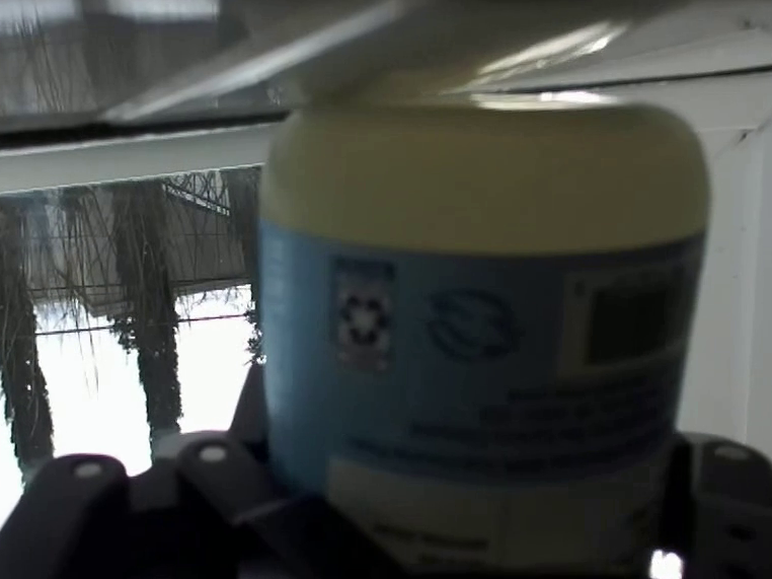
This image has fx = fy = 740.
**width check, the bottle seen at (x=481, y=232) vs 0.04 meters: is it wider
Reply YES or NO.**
YES

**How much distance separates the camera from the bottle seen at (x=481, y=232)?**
9 centimeters

